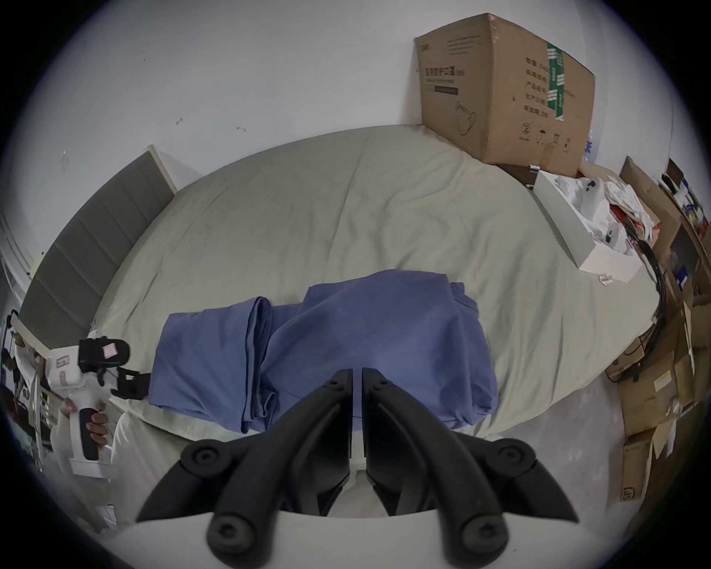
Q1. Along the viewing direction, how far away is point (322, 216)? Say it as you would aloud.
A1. Thirty-nine centimetres.

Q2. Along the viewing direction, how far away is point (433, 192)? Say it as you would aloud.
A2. Forty centimetres.

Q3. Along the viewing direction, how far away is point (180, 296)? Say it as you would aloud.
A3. Thirty-two centimetres.

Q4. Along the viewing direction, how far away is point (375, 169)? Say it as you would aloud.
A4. Fifty centimetres.

